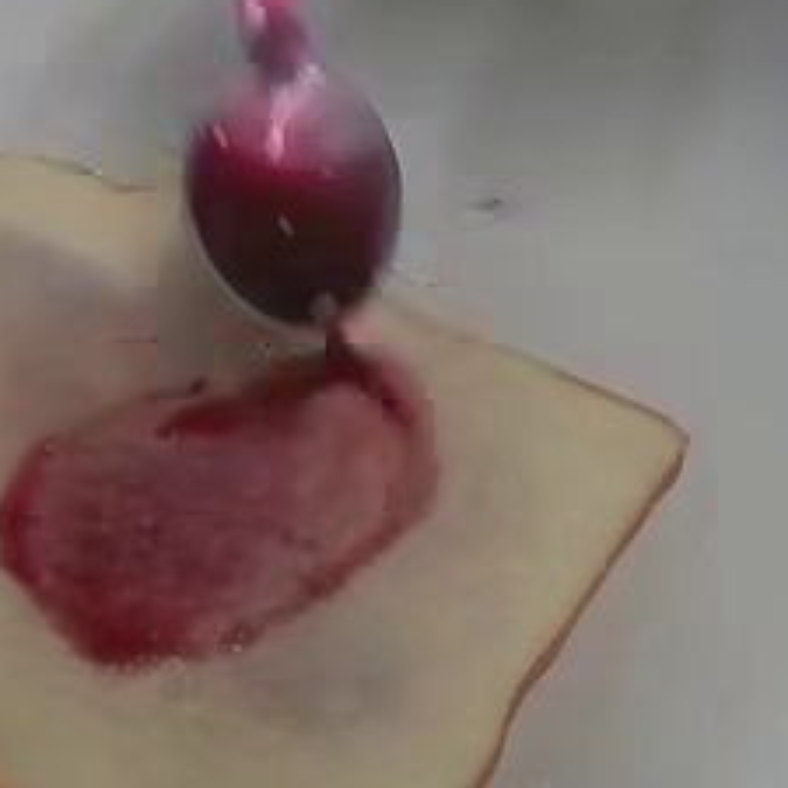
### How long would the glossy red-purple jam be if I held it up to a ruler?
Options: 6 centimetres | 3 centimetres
6 centimetres

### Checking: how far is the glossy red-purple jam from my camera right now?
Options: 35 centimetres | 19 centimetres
19 centimetres

